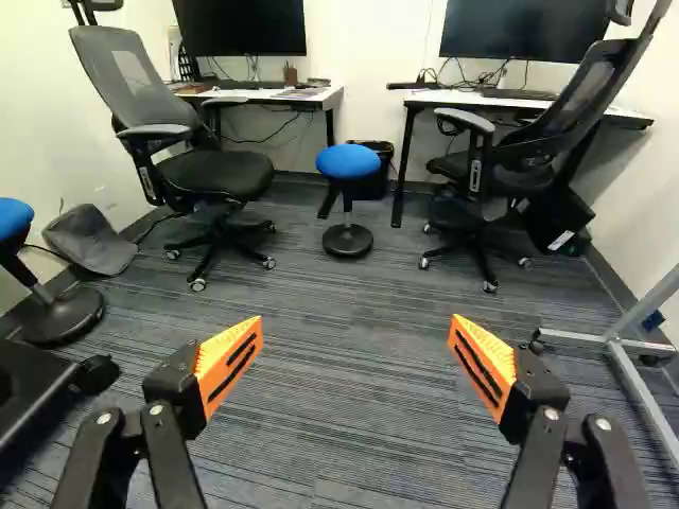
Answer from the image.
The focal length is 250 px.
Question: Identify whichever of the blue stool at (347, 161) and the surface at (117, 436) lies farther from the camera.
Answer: The blue stool at (347, 161).

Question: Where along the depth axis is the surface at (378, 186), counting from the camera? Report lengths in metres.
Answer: It's roughly 2.009 metres from the lens.

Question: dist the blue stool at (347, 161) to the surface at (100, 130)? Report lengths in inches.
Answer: Around 57.7 inches.

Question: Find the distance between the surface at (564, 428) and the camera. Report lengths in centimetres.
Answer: Its depth is about 9.5 centimetres.

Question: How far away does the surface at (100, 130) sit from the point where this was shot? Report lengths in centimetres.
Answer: About 140.8 centimetres from the camera.

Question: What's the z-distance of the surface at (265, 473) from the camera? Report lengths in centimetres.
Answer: About 77.7 centimetres.

